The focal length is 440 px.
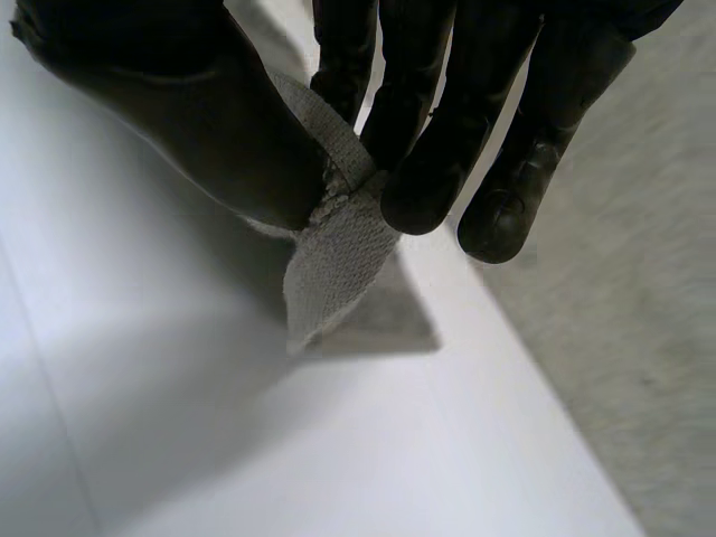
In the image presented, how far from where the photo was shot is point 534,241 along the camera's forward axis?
594 millimetres

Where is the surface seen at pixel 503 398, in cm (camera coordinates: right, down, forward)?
(16.6, 14.9, 48.7)

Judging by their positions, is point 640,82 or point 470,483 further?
point 640,82

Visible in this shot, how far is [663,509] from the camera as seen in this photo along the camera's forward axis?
535 mm

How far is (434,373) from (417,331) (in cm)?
4.4

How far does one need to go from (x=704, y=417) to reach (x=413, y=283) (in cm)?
37.2

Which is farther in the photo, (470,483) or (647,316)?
(647,316)

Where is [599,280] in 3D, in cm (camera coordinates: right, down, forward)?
(30.9, 2.0, 55.2)

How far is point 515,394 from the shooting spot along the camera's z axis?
20.22 inches

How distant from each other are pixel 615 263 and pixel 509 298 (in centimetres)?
14.0

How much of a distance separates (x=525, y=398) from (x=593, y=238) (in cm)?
21.8

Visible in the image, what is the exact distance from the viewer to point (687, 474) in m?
0.517

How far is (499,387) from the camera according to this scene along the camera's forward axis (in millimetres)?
493

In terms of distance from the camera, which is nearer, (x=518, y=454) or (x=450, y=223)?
(x=518, y=454)

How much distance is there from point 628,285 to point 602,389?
139mm

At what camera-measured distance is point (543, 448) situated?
48.8 centimetres

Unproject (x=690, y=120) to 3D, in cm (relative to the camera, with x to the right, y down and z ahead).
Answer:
(37.4, -16.1, 48.4)

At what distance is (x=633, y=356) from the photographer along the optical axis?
53.8cm

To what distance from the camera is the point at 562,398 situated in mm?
592

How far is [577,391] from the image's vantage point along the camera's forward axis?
0.580 meters

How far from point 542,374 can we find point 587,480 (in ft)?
0.445
